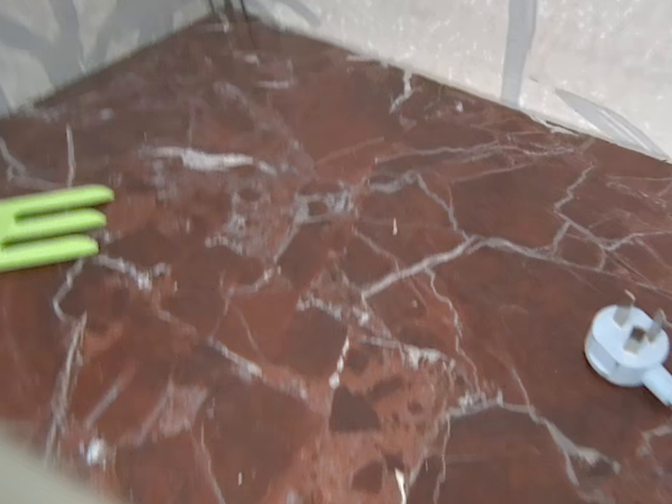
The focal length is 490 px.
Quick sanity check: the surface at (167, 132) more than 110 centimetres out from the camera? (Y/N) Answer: N
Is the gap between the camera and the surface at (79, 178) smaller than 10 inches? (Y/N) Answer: N
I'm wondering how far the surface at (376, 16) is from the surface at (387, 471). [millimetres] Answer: 423 millimetres
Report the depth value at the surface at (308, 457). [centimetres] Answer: 23.1 centimetres
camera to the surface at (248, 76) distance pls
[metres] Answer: 0.500 metres
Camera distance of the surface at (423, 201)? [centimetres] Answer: 33.7 centimetres
